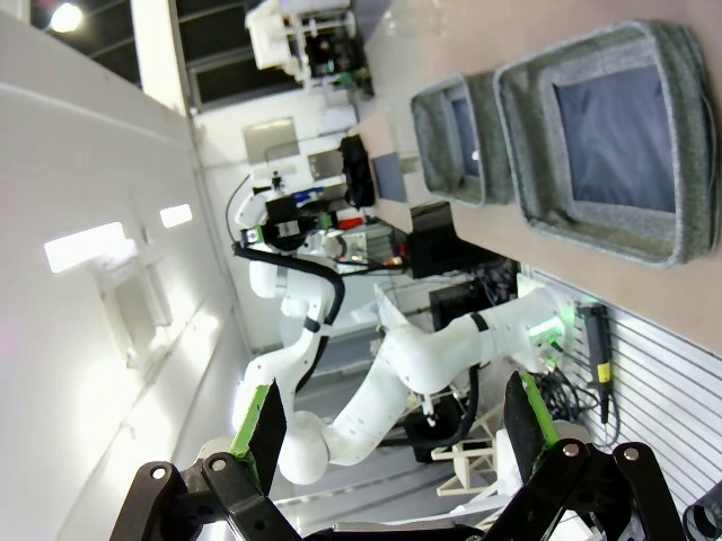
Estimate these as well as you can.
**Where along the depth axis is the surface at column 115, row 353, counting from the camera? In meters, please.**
About 2.302 meters

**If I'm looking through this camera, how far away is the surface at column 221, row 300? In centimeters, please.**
About 518.4 centimeters

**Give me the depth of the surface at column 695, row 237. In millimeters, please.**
About 281 millimeters

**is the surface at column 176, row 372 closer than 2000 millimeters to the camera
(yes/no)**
No

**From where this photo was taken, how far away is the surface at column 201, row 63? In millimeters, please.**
About 5311 millimeters

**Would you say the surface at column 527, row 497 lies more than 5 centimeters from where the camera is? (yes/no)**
Yes

